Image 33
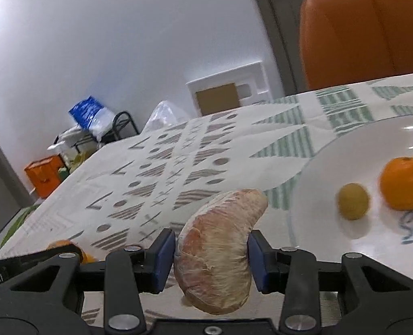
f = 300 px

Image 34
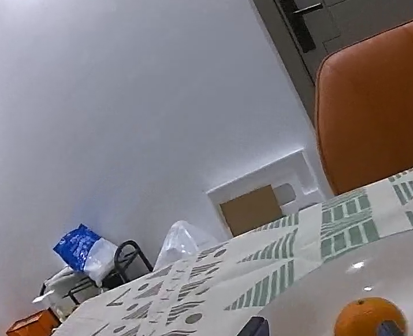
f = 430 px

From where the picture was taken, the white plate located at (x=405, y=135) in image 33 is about 22.3 centimetres away.
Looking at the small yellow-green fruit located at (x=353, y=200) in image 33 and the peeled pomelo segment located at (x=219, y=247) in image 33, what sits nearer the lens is the peeled pomelo segment.
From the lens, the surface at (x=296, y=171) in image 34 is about 171.8 centimetres away.
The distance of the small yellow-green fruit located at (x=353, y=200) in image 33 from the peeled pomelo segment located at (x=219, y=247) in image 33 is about 12.7 centimetres.
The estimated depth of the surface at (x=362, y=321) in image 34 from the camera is 21.3 centimetres.
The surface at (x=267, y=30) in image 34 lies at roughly 161.2 centimetres from the camera.
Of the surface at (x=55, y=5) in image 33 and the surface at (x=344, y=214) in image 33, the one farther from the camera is the surface at (x=55, y=5) in image 33.
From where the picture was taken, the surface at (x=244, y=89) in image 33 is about 166.1 centimetres away.
